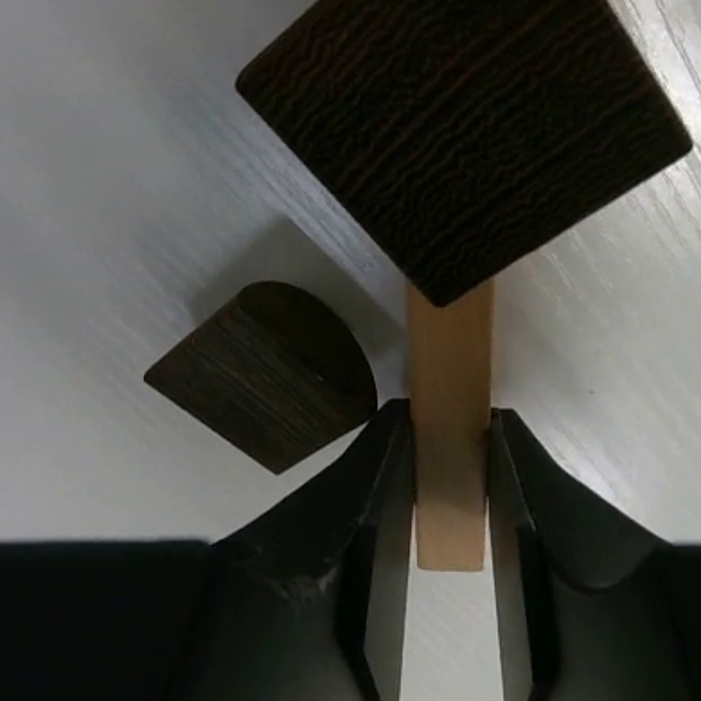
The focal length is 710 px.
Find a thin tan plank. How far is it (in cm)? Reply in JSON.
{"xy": [452, 346], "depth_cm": 12.4}
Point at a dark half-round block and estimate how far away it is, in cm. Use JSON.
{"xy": [270, 376], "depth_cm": 13.2}
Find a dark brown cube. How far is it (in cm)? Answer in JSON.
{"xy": [464, 85], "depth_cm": 6.0}
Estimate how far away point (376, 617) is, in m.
0.078
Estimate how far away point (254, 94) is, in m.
0.061
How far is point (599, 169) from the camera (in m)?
0.064
